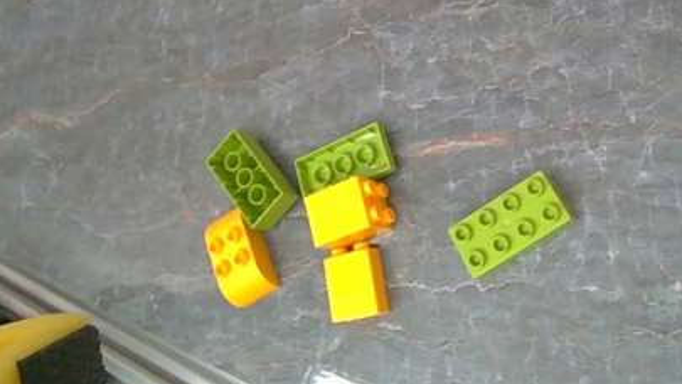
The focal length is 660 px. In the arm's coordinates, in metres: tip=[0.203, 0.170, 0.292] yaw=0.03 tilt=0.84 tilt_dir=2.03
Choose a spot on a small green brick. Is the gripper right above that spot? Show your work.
Small green brick: pixel (527, 213)
Where the gripper would land: (655, 305)
Offset right in the image ~ -0.059 m
Offset up in the image ~ 0.049 m
Image right, in the arm's axes = (cos(yaw), sin(yaw)) = (cos(0.03), sin(0.03)) = (1.000, 0.030)
Image up, in the arm's axes = (-sin(yaw), cos(yaw)) = (-0.030, 1.000)
Move = offset right * image right + offset up * image up = -0.059 * (1.000, 0.030) + 0.049 * (-0.030, 1.000) = (-0.060, 0.047) m
Goal = tip + move = (0.203, 0.170) + (-0.060, 0.047) = (0.143, 0.217) m
Distance to move = sqrt((-0.060)**2 + 0.047**2) = 0.076 m
Lined up (within 0.02 m)? 0.076 >= 0.02, so no
